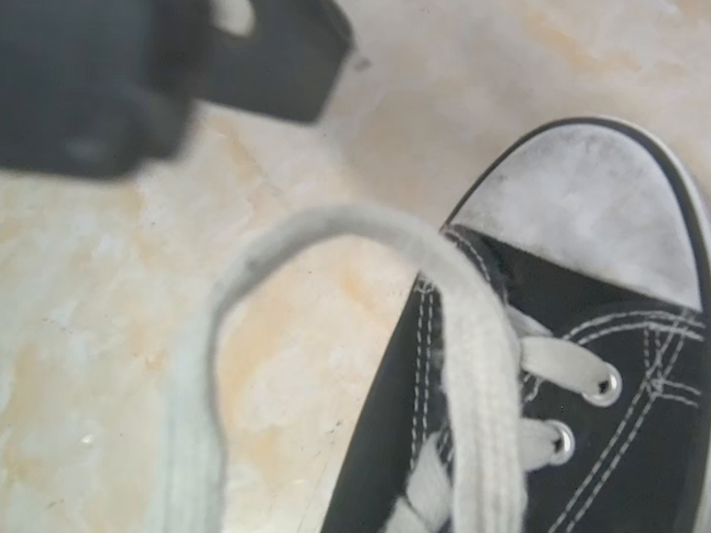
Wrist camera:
Relative to the camera, the spot at pixel (659, 70) sits at a depth of 6.7 in.
Relative to the camera, the spot at pixel (98, 426) sits at a depth of 7.5 in.
Relative to the camera, the spot at pixel (371, 275) sits at a depth of 7.0 in.
Relative to the camera, the spot at pixel (590, 381) sits at a depth of 4.0 in.
Relative to the camera, the spot at pixel (650, 293) sits at a depth of 4.1 in.
Relative to the camera, the spot at pixel (417, 50) sits at a depth of 8.8 in.
In the real scene, the spot at pixel (659, 70) and the spot at pixel (590, 381) are separated by 5.2 in, point to point.
The distance from the camera to the spot at pixel (288, 420) is 6.4 in.
